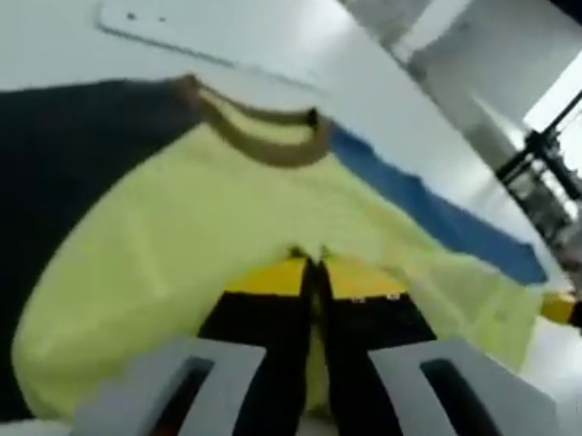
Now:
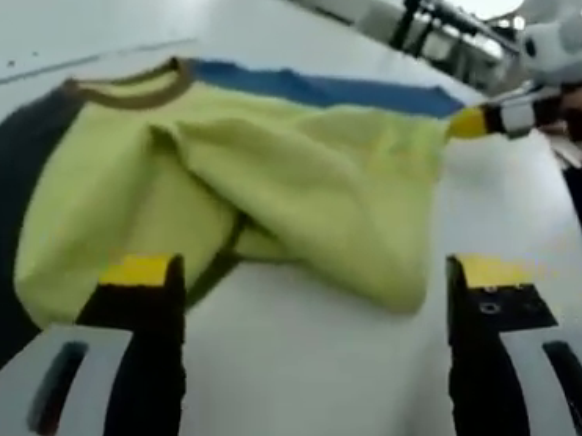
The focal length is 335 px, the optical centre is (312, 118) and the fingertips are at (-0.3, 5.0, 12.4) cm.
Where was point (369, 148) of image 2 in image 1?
[476, 306]
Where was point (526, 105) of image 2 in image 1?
out of view
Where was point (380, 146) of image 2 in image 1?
[486, 308]
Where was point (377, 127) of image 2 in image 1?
[490, 289]
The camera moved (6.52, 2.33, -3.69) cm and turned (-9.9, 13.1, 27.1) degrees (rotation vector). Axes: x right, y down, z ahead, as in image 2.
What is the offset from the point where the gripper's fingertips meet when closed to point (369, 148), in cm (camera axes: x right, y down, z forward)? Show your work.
In image 1: (476, 306)
Lens distortion: too large to triangulate
Depth ≈ 29.6 cm
Right of the camera = (x − centre x) × depth / focal length = (369 − 312) × 29.6 / 335 = 5.0 cm
Down from the camera = (y − centre y) × depth / focal length = (148 − 118) × 29.6 / 335 = 2.7 cm
Offset = (right, down, depth) − fingertips = (5.0, 2.7, 29.6) − (-0.3, 5.0, 12.4) = (5.3, -2.3, 17.2) cm
Between the fingers? no
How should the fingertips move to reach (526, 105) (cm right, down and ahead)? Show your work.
In image 1: out of view, so can't triangulate
Depth ≈ 27.1 cm
Right of the camera ≈ 20.4 cm
Down from the camera ≈ -1.2 cm
Offset = (right, down, depth) − fingertips = (20.4, -1.2, 27.1) − (-0.3, 5.0, 12.4) = (20.7, -6.2, 14.7) cm
Between the fingers? no
